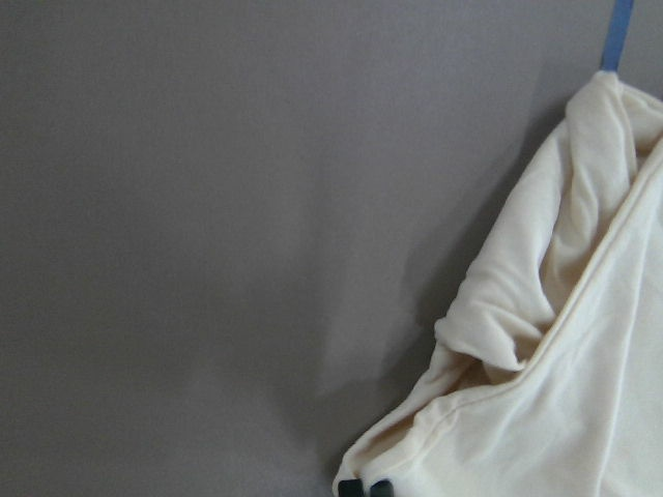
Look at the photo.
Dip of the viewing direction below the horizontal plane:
73°
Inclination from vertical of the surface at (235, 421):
90°
